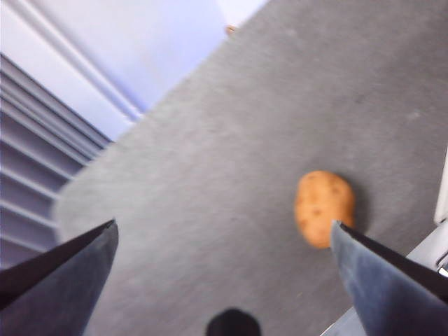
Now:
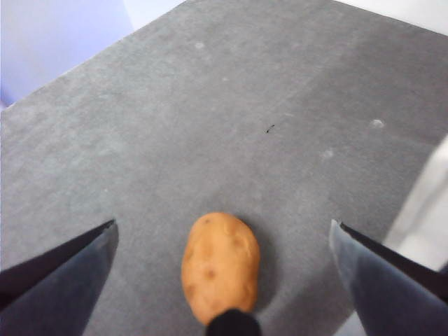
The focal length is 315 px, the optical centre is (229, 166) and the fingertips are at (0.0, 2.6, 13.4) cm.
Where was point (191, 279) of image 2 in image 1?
[303, 216]
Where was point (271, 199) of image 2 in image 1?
[363, 157]
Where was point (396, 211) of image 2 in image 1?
out of view
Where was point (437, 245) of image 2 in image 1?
out of view
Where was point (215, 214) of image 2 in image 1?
[316, 172]
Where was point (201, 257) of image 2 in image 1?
[309, 202]
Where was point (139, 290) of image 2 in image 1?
[265, 228]
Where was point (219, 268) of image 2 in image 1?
[323, 208]
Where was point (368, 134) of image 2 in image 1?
out of view
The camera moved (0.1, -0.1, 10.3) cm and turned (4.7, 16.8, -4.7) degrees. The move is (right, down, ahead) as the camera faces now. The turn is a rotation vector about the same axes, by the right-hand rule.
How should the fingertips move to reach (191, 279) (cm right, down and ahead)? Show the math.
Same point in image 1: (303, 216)
Lens distortion: small
Corrected for the turn = (303, 216) rotated by (-4.7, -16.8, 4.7) degrees = (204, 244)
Shift in y = 244 - 279 = -35 px
Pixels from centre = 244 - 166 = 78 px
Depth = (focal length * move down - pixels from centre * move ahead) / shift = (315 * (-0.1) - 78 * 10.3) / (-35) = (-31.5 - 803.4) / (-35) = -834.9 / (-35) = 23.9 cm
Right of the camera = (x - centre x) * depth / focal length = (191 - 229) * 23.9 / 315 = -2.9 cm
Down from the camera = (y - centre y) * depth / focal length = (279 - 166) * 23.9 / 315 = 8.6 cm
Offset = (right, down, depth) - fingertips = (-2.9, 8.6, 23.9) - (0.0, 2.6, 13.4) = (-2.9, 6.0, 10.5) cm
Would closing now pinch that exact spot? no
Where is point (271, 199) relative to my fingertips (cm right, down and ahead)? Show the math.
Same point in image 1: (363, 157)
Lens distortion: small, but the point shifts too little to triangulate reliably
Estimated depth ≈ 31.1 cm
Right of the camera = (x - centre x) * depth / focal length = (271 - 229) * 31.1 / 315 = 4.1 cm
Down from the camera = (y - centre y) * depth / focal length = (199 - 166) * 31.1 / 315 = 3.3 cm
Offset = (right, down, depth) - fingertips = (4.1, 3.3, 31.1) - (0.0, 2.6, 13.4) = (4.1, 0.7, 17.7) cm
Would closing now pinch that exact spot? no
